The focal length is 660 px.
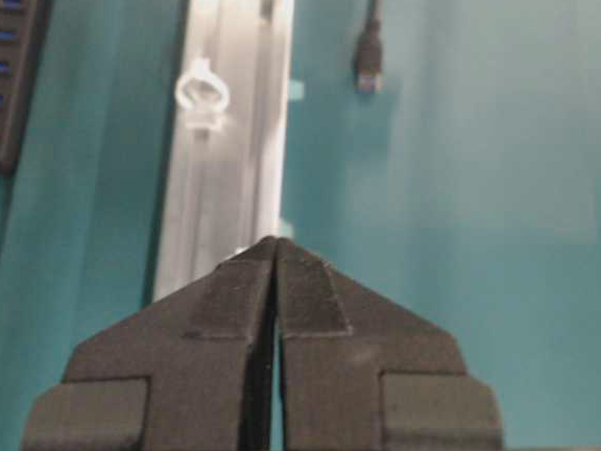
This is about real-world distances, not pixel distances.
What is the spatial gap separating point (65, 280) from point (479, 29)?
297 millimetres

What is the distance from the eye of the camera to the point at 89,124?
381mm

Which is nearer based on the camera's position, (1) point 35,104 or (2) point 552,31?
(1) point 35,104

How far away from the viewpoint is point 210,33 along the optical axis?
1.294 feet

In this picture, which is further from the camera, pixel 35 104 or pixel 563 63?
pixel 563 63

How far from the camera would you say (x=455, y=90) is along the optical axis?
41.4 centimetres

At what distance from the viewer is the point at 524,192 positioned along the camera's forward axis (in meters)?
0.397

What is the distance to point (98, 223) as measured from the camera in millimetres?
363

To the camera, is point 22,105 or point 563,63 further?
point 563,63

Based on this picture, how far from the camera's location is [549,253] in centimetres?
38.7

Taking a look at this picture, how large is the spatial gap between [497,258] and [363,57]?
0.145 metres

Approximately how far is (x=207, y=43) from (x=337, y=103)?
0.086 m

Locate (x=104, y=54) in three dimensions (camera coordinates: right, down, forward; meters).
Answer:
(-0.117, -0.102, 0.396)

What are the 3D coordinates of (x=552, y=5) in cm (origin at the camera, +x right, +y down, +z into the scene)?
(16.8, -14.6, 44.2)

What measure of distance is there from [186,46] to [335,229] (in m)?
0.139

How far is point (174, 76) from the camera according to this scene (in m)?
0.396

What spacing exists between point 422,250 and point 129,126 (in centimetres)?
18.2

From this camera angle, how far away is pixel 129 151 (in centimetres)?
37.8

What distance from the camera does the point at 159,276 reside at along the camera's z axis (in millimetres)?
339

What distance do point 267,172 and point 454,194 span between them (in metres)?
0.112

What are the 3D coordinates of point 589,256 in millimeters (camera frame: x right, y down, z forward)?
(168, 18, 389)
